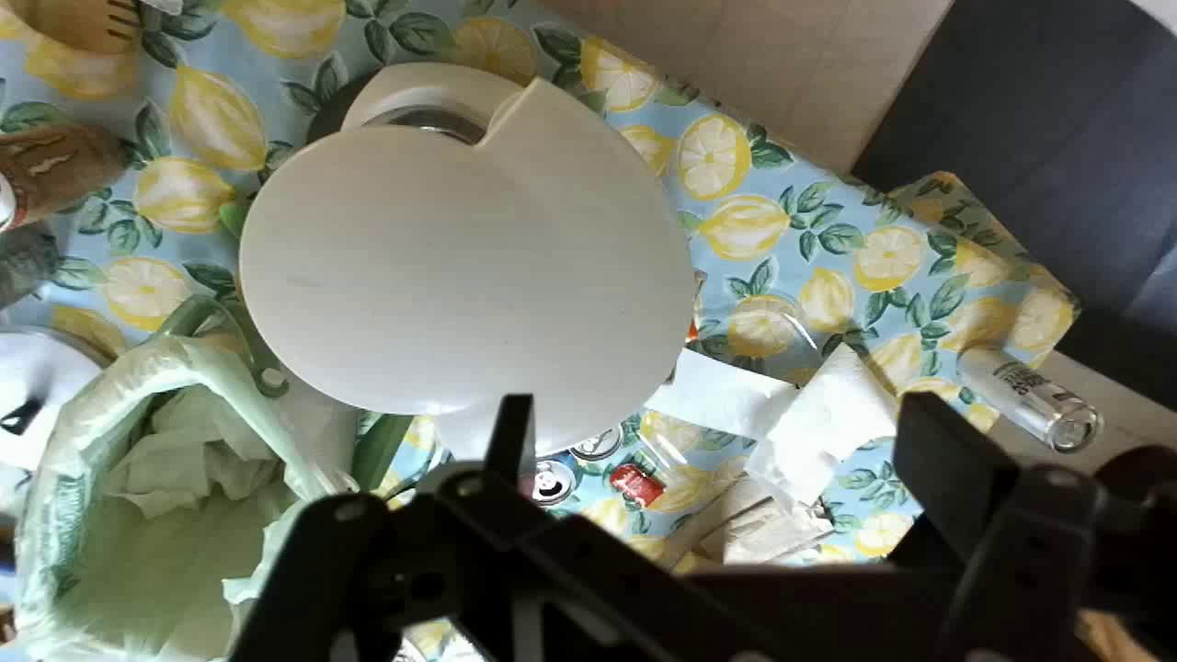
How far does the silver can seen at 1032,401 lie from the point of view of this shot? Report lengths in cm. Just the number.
69.1

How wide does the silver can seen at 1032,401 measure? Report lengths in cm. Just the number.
5.6

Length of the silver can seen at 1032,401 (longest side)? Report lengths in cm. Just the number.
15.8

